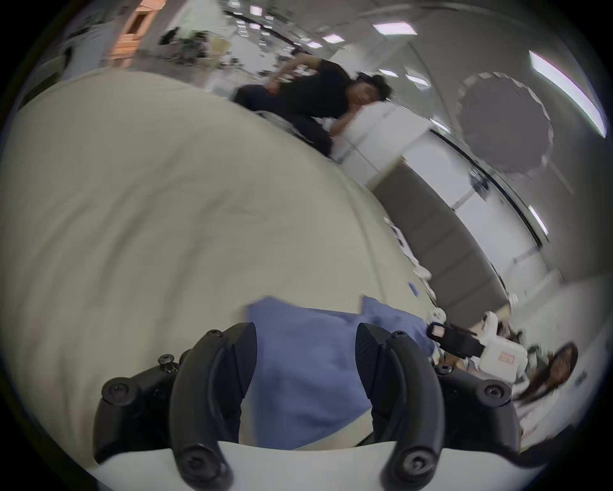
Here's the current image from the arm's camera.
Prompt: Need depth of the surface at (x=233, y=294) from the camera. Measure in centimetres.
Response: Approximately 17 centimetres.

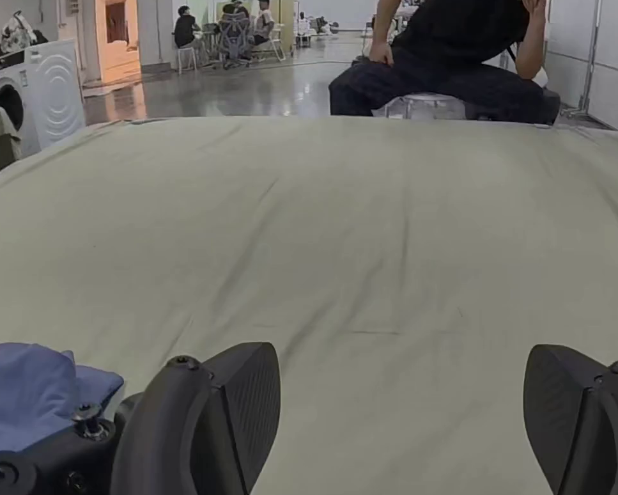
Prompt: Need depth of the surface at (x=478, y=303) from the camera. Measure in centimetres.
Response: Approximately 33 centimetres.

